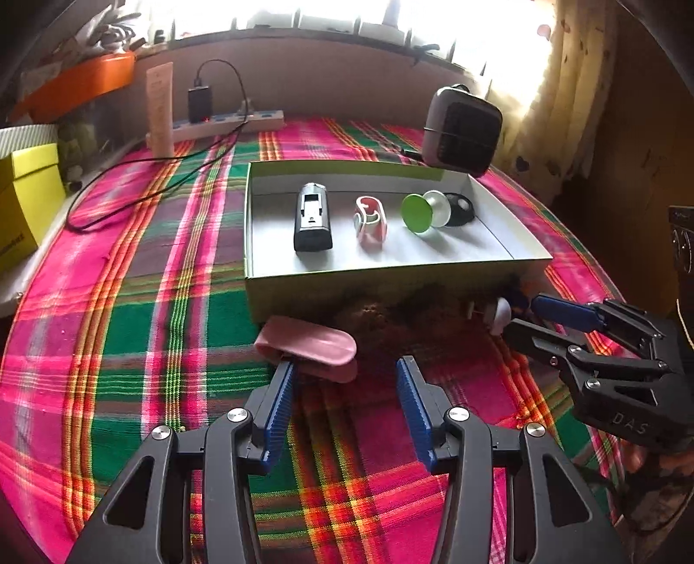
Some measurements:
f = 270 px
which of point <389, 199> and point <364, 71> does the camera see from farther away
point <364, 71>
Range to point <455, 450>, in cm? Roughly is fine. Digits only.
6
Which lies at the greater depth: point <394, 375> or point <331, 493>?
point <394, 375>
Compute the depth of point <396, 359> in camera coordinates. Answer in cm. Roughly is fine. Digits only.
14
How much distance separates the camera from point <410, 281>, in cm? Roughly is fine. Digits only.
15
